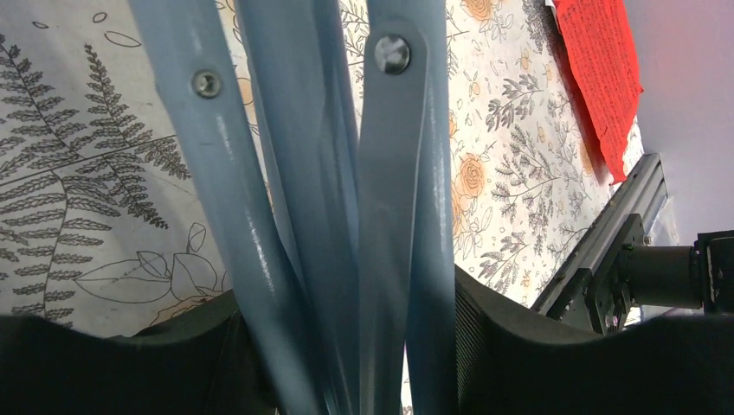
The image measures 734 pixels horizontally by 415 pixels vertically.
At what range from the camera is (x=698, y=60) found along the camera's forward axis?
53.2cm

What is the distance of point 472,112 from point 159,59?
226mm

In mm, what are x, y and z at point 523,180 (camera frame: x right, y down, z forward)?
(122, -25, 293)

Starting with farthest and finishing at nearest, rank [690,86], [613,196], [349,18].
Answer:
[690,86], [613,196], [349,18]

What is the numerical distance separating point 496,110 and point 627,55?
0.405m

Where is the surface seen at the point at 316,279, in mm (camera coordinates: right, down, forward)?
(-11, 15, 80)

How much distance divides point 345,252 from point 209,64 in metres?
0.043

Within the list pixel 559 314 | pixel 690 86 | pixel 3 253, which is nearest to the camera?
pixel 3 253

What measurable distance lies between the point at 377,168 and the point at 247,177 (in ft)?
0.078

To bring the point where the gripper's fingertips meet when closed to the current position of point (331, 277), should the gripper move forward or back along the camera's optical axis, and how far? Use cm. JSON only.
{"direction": "back", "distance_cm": 7.0}

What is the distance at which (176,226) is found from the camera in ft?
0.416

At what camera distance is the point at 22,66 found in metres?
0.105

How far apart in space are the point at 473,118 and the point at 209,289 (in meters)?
0.200

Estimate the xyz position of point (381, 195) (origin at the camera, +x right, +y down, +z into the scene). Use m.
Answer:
(0.002, -0.003, 0.068)

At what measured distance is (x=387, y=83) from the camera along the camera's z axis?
6.2 centimetres

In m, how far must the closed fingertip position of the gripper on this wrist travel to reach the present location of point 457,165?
0.116

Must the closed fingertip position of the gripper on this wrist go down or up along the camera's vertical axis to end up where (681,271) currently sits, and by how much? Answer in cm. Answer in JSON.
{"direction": "down", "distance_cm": 3.9}

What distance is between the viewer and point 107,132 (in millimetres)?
116

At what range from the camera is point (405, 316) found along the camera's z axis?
7.6cm

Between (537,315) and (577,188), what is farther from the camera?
(577,188)

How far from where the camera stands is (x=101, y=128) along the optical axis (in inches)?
4.54

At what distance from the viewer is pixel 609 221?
0.418 meters

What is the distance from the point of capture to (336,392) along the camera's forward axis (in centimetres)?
8.6

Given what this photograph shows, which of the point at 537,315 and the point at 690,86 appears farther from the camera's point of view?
the point at 690,86

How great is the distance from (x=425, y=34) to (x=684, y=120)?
707 millimetres

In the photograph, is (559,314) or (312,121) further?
(559,314)

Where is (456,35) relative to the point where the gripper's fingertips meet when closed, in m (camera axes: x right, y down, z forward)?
(0.062, -0.138, 0.101)
